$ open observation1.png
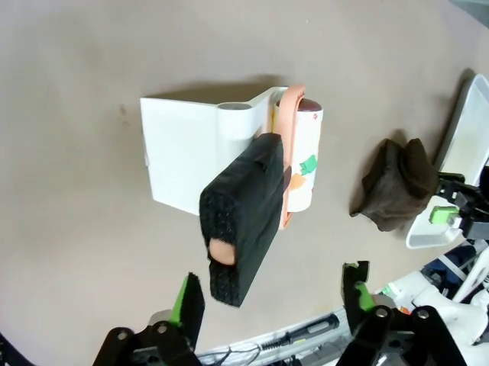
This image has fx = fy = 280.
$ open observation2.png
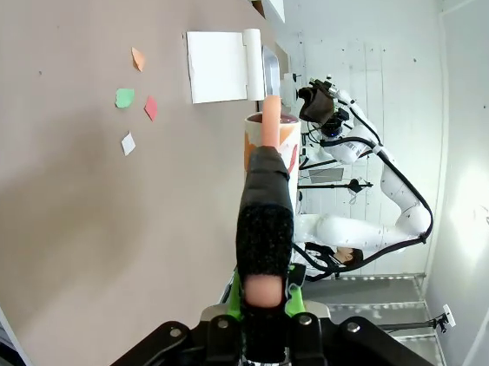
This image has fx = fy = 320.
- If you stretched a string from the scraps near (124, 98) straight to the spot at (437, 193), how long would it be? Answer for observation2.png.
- 176.4 inches.
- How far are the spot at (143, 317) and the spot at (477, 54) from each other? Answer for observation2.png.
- 142.5 inches.
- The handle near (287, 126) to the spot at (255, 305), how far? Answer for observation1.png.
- 12.4 inches.
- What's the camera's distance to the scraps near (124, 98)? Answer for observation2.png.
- 10.7 inches.
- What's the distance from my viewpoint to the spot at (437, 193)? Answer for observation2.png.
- 149.2 inches.
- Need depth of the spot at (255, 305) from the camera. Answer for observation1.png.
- 16.3 inches.
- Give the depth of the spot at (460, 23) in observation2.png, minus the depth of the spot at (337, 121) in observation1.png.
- 92.1 inches.
